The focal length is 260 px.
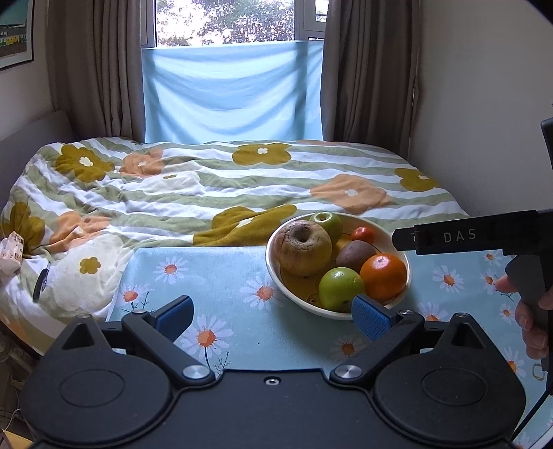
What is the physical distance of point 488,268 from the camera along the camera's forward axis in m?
0.347

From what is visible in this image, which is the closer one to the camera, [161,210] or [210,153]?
[161,210]

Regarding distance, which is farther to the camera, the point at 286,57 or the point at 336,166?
the point at 286,57

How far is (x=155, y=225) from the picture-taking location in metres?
0.762

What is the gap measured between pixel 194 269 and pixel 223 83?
1.387 m

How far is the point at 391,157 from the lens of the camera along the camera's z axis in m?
1.219

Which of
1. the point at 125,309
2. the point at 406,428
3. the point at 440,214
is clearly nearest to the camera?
the point at 406,428

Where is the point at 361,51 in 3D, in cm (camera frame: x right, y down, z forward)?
(49.3, -104.3, 108.3)

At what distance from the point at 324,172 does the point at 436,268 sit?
734mm

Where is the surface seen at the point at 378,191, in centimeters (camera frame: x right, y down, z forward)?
(39.3, -17.7, 88.6)

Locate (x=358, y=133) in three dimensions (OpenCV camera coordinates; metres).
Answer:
(0.530, -0.649, 1.423)

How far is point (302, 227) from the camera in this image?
0.323 metres

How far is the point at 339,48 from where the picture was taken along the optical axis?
1.092 m

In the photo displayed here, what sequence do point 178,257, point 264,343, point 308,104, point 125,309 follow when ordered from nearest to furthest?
point 264,343
point 125,309
point 178,257
point 308,104

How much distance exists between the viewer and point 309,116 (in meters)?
1.501

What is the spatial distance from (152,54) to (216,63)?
419 millimetres

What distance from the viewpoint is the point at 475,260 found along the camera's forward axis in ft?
1.202

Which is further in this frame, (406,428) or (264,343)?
(264,343)

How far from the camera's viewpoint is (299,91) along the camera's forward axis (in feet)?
4.581

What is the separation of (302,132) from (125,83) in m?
1.167

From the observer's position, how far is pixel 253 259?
14.91 inches

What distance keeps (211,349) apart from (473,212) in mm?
1180

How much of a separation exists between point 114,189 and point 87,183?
14.9 centimetres
